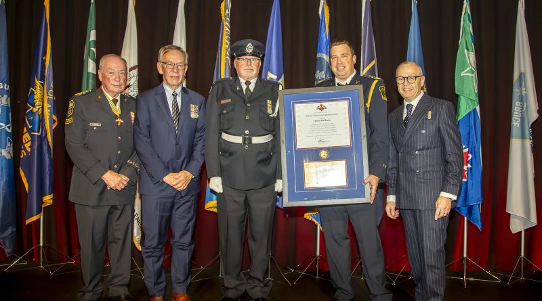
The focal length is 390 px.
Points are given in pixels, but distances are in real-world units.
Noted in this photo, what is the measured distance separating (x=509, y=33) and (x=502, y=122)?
938 mm

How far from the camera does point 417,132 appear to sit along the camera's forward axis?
2.64m

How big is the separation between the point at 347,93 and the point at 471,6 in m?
2.31

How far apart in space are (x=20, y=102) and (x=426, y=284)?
4.43 metres

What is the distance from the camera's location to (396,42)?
4098 millimetres

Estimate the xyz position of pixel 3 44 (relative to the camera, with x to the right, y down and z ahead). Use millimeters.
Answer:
(-2753, -1089, 3986)

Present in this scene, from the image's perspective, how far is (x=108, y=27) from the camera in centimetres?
427

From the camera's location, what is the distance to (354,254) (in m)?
4.15

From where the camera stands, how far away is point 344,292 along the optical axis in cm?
295

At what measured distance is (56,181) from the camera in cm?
426

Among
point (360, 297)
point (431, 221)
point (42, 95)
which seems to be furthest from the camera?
point (42, 95)

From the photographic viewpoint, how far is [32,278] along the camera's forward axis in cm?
364

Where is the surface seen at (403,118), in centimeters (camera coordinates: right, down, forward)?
(96, -23, 280)

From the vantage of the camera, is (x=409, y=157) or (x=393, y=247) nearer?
(x=409, y=157)

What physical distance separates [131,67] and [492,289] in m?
4.06

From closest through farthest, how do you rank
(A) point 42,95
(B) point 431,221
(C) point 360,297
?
(B) point 431,221
(C) point 360,297
(A) point 42,95

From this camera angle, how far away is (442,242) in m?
2.59

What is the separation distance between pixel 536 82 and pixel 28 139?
5221mm

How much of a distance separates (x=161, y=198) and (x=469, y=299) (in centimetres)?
263

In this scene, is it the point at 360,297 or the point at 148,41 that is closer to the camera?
the point at 360,297

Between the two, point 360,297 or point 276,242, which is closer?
point 360,297

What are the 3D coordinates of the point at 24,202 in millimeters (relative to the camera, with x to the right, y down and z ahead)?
(-2734, 578, 4285)

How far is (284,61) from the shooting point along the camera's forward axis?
13.7 ft
